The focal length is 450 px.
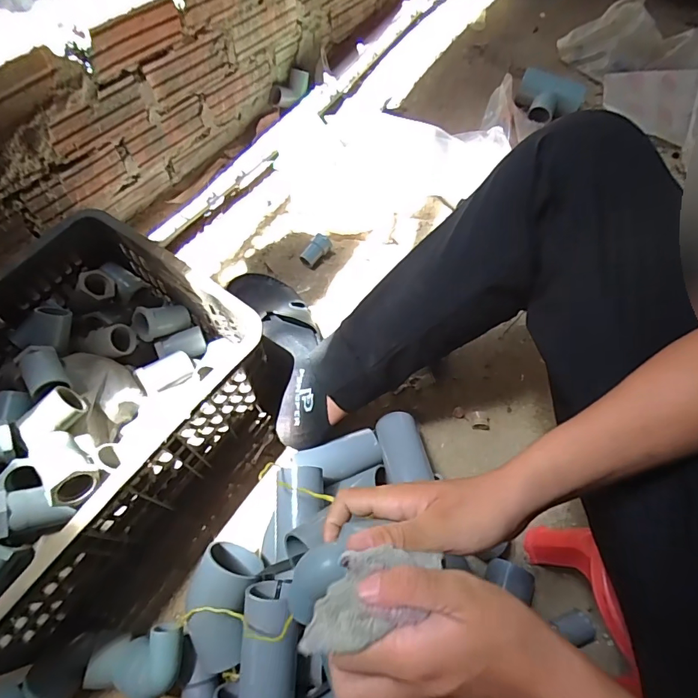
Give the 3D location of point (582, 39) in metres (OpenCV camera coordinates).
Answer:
(0.530, -0.703, 1.014)

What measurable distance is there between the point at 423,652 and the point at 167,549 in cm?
44.7

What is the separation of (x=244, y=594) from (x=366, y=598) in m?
0.249

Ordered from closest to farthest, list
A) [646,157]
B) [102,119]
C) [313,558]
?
[313,558] → [646,157] → [102,119]

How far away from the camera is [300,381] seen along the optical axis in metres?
0.582

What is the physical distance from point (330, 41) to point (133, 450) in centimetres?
100.1

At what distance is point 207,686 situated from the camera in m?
0.488

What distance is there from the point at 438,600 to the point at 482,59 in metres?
1.184

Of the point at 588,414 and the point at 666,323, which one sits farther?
the point at 666,323

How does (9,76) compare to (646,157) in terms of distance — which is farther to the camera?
(9,76)

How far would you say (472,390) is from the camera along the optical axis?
715 mm

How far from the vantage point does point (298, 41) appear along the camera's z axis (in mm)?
950

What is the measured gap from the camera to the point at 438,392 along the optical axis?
70.4 cm

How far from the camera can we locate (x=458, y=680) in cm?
24.7

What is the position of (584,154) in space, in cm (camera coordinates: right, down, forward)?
(21.4, -17.7, 40.7)

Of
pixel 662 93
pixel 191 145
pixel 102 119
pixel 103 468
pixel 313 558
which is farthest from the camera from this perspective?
pixel 662 93

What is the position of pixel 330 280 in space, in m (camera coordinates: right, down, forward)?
(-0.033, -0.123, 0.805)

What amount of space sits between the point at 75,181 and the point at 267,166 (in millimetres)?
343

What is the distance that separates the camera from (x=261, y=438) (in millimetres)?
667

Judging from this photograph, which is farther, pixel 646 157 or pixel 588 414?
pixel 646 157

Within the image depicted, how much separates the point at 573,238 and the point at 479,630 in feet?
1.143

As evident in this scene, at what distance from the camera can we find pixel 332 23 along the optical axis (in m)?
1.011

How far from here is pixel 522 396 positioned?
713 mm
